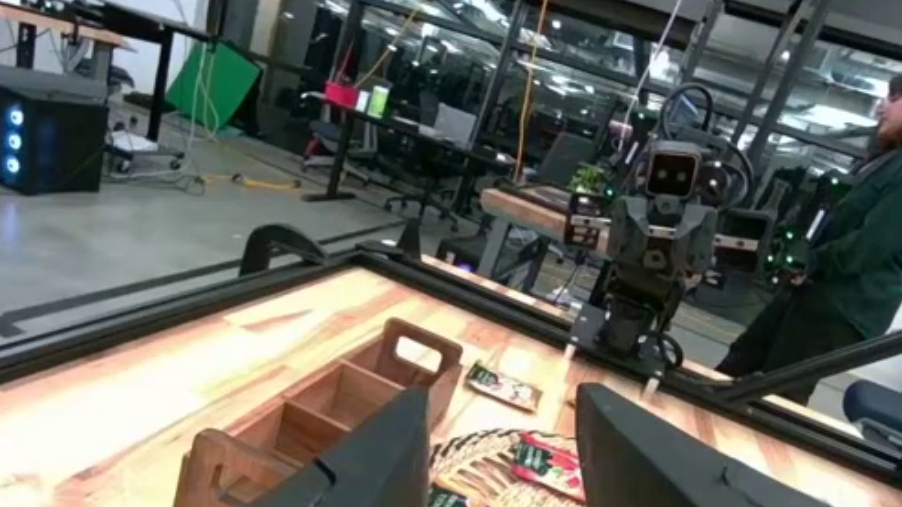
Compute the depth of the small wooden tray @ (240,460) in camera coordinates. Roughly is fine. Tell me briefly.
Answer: Somewhere near 11 inches.
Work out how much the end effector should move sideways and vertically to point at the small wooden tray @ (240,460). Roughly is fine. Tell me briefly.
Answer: Jog 4 inches left and 4 inches down.
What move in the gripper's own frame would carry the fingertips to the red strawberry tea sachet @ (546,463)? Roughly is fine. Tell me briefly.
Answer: It needs 2 inches right, 8 inches down and 12 inches forward.
